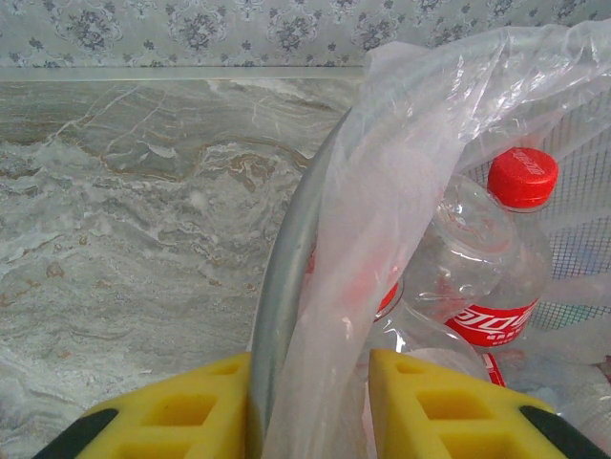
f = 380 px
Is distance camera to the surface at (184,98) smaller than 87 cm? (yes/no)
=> yes
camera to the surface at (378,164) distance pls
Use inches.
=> 4 in
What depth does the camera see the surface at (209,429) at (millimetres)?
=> 58 mm
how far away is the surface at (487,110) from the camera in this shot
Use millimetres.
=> 121 mm
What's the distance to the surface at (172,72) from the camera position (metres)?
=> 0.45 m
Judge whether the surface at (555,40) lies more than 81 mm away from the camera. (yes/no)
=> yes
